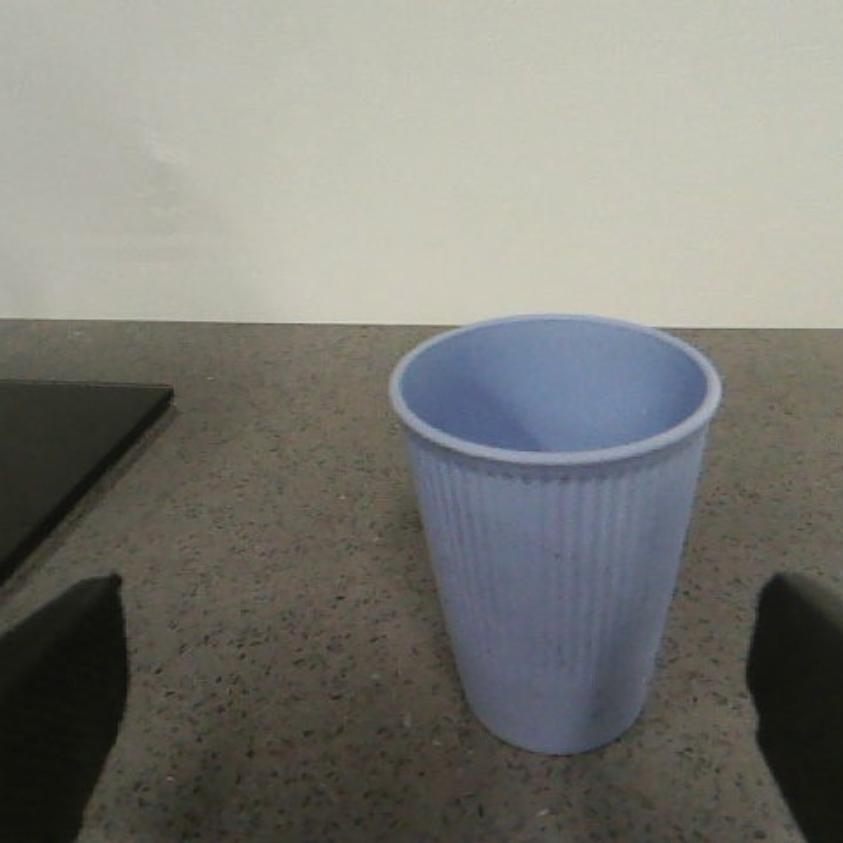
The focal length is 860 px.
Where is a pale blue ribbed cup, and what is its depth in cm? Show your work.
Position in the image: (557, 429)
Opposite edges: (476, 715), (572, 317)
Size in pixels = √((572 − 476)² + (715 − 317)²) = 409 px
Actual size ≈ 11.8 cm
Depth = focal length × actual size ÷ size in pixels = 860 × 11.8 ÷ 409 = 24.8 cm
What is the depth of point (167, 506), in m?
0.371
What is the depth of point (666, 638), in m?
0.284
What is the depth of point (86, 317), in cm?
56.5
